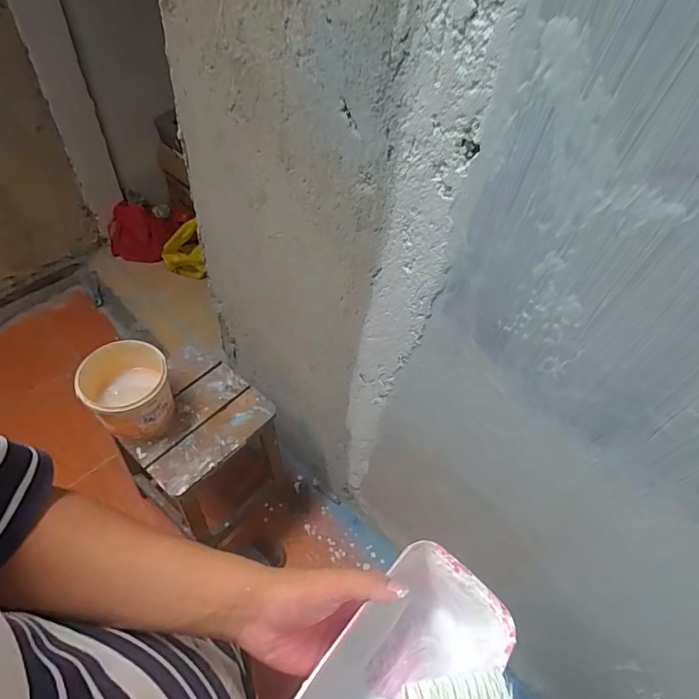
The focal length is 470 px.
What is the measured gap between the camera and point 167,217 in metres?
1.93

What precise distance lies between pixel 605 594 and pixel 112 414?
93.5 centimetres

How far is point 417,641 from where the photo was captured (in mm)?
420

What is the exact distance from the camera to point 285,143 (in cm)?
75.8

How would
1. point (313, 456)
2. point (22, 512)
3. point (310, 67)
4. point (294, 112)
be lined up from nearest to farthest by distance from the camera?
point (22, 512)
point (310, 67)
point (294, 112)
point (313, 456)

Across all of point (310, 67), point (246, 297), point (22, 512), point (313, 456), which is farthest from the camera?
point (313, 456)

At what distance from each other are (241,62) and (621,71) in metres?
0.56

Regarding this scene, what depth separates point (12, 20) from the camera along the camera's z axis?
118.3 cm

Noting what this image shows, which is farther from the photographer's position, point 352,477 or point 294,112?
point 352,477

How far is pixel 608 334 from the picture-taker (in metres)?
0.53

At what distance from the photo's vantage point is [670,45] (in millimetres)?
356

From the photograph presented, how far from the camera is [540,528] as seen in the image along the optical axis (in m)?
0.79

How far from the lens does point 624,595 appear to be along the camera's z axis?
738 millimetres

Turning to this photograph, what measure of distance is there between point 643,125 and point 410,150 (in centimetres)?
26.4

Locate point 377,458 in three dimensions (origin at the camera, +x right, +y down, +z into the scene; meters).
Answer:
(0.071, 0.276, 1.187)

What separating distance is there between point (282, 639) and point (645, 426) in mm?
464

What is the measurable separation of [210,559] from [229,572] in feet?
0.06

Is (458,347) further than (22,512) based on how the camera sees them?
Yes

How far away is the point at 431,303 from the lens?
2.338 ft

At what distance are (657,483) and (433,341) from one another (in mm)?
356

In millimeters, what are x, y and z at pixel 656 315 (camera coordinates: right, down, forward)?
(312, -35, 475)

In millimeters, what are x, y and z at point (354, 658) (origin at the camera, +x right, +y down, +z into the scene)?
(5, 258, 390)

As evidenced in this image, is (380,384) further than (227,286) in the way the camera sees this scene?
No
